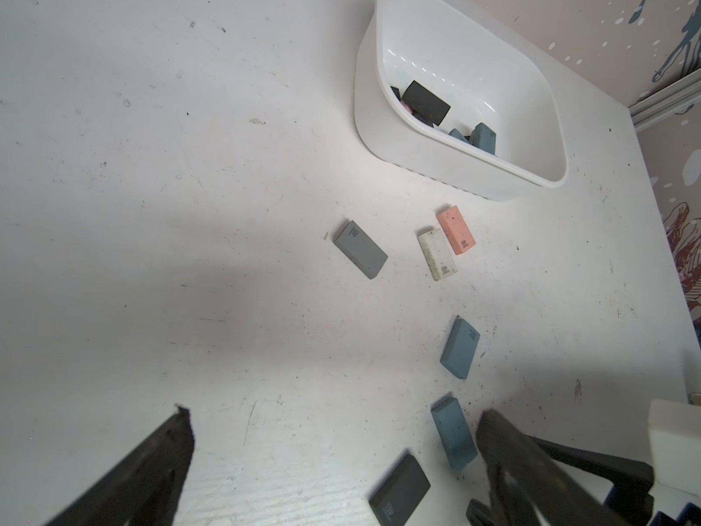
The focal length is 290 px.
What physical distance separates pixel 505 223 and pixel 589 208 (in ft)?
0.684

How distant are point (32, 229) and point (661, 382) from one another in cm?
69.7

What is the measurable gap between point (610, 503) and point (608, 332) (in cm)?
25.9

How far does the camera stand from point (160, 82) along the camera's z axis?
21.2 cm

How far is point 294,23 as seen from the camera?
0.940 ft

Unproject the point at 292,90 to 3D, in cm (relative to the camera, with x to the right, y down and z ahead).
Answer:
(-5.4, -14.9, 26.7)

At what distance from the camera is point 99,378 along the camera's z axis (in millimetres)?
158

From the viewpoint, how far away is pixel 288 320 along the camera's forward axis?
0.216 meters

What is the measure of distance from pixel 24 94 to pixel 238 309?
184mm

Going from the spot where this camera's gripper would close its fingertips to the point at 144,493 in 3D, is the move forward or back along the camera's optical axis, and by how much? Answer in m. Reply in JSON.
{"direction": "back", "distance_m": 0.025}

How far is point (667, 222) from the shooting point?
0.642 meters

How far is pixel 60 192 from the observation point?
0.168 m

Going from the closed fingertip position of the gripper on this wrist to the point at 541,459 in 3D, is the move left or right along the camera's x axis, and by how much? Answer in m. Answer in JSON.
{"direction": "right", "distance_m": 0.053}

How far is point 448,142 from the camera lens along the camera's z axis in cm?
24.8

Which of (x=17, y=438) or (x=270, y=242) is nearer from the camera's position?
(x=17, y=438)

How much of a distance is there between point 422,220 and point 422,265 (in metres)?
0.045

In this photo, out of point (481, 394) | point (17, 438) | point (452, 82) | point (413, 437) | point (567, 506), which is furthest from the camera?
point (452, 82)

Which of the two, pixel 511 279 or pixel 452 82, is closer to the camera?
pixel 511 279

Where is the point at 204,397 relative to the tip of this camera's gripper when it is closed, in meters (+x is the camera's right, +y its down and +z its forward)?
(-0.085, 0.030, 0.084)

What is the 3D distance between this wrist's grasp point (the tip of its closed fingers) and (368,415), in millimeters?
147

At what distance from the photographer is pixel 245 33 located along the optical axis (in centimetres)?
25.8

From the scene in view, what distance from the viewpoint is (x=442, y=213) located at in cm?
30.8

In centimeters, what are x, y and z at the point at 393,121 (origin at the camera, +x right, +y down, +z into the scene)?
(3.4, -10.8, 24.1)

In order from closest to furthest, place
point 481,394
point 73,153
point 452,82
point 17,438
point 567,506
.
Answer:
point 567,506
point 17,438
point 73,153
point 481,394
point 452,82

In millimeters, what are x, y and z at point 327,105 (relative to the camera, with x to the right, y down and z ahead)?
(-24, -142, 281)

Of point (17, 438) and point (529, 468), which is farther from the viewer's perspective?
point (17, 438)

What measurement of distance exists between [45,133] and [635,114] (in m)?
1.009
